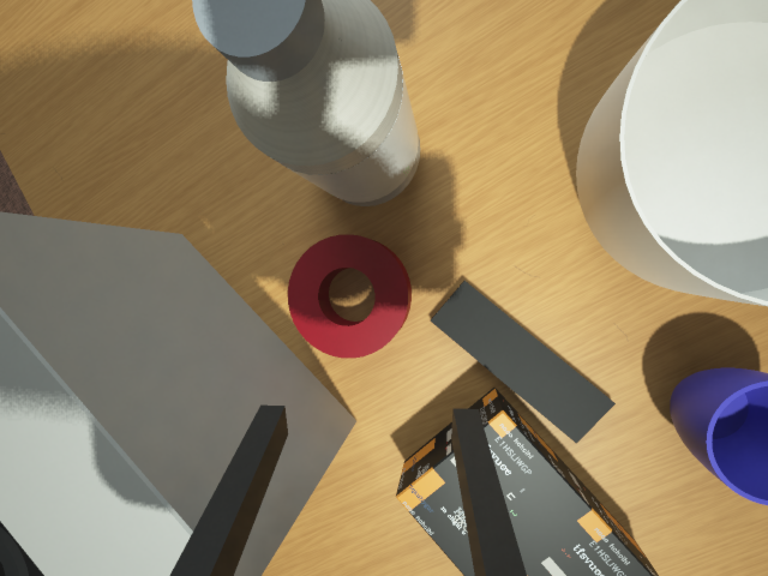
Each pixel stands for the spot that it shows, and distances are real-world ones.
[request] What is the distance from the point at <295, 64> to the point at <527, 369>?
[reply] approx. 17.9 cm
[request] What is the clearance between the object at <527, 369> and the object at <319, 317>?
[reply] approx. 1.3 cm
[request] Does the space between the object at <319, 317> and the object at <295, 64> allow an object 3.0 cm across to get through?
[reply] no
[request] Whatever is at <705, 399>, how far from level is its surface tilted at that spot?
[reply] approx. 88 deg
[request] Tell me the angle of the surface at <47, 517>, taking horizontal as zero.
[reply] approx. 0 deg
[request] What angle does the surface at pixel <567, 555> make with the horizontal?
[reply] approx. 0 deg
